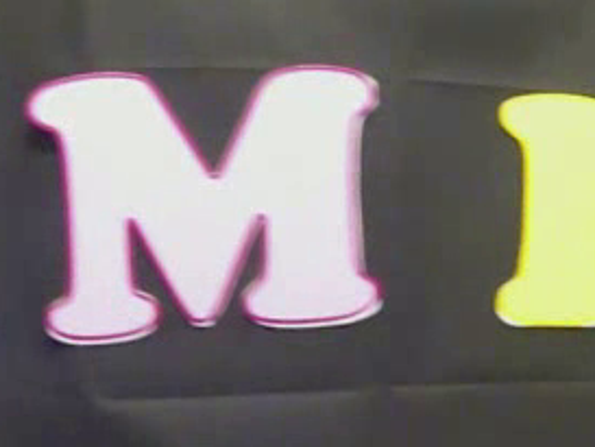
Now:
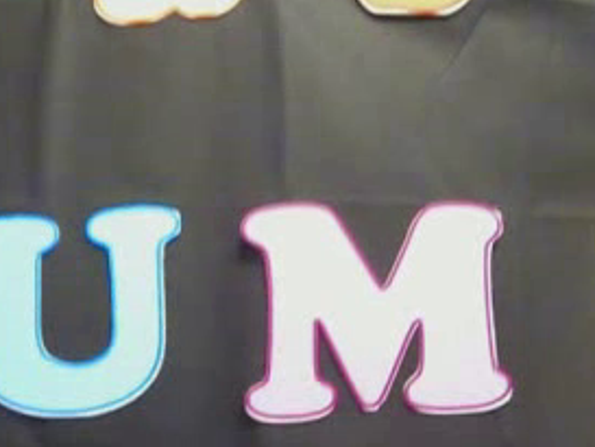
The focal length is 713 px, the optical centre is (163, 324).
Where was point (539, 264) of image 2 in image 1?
[421, 143]
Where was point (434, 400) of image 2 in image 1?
[282, 312]
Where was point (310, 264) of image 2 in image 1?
[118, 149]
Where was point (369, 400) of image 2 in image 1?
[200, 314]
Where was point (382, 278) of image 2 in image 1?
[213, 163]
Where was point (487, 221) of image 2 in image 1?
[355, 89]
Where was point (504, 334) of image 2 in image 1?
[372, 230]
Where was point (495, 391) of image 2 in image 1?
[359, 300]
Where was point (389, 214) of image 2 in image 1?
[223, 82]
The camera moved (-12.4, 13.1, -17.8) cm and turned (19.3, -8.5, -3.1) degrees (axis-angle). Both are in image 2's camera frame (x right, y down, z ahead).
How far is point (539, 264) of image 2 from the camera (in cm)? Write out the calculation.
Same point in image 1: (421, 143)
Lens distortion: too large to triangulate
Depth ≈ 85.6 cm
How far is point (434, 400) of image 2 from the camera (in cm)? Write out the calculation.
Same point in image 1: (282, 312)
Lens distortion: too large to triangulate
Depth ≈ 86.1 cm
